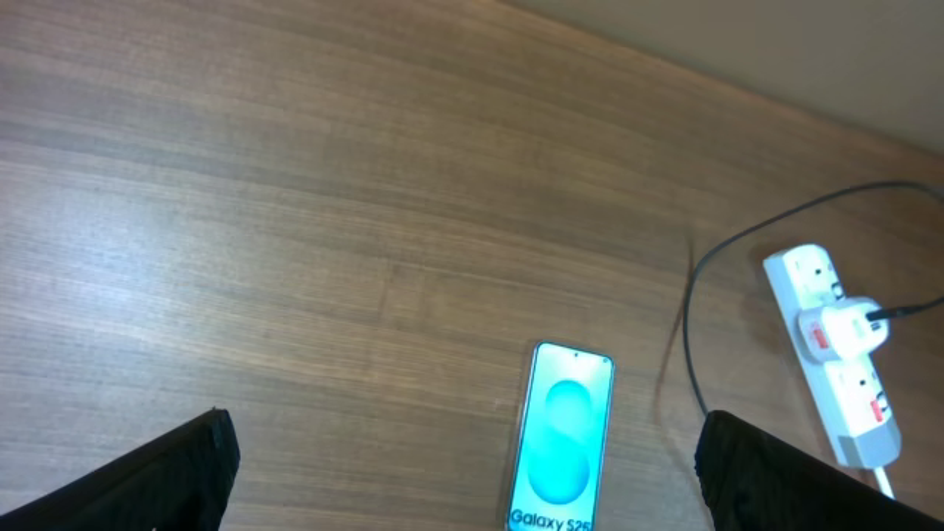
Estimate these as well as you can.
Q1. Which way to the phone from the tool tip, left or right?
A1. Right

Q2. How far must the end effector move forward until its tips are level with the phone? Answer in millimetres.
A2. ~220 mm

